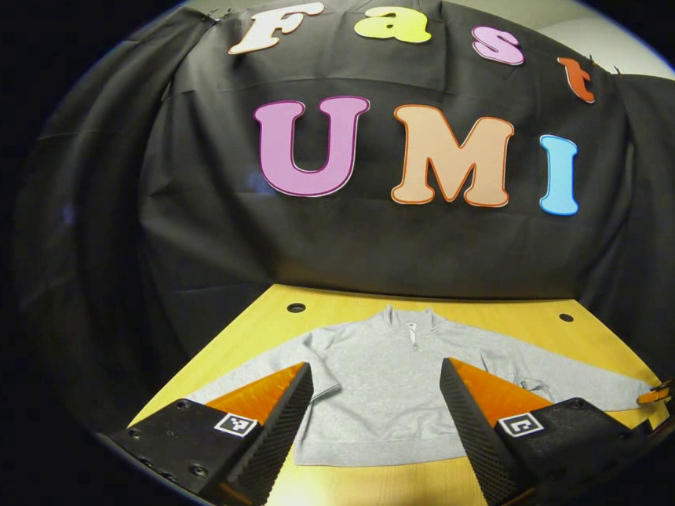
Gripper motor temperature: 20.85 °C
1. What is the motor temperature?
20.85 °C
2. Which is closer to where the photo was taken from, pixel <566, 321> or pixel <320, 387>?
Pixel <320, 387>.
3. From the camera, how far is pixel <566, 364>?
0.279 m.
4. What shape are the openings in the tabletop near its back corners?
They are round.
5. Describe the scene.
A grey long-sleeved top is spread out on a yellowish wooden table, with two black and orange gripper fingers in front of it. Behind the table hangs a black cloth decorated with large colourful letters. Another gripper's orange tip is partly visible at the right edge.
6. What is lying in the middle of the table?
It is a grey long-sleeved pullover with a short zip at the collar.
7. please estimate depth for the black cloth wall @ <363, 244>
0.670 m.
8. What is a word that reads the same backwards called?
It is called a palindrome.
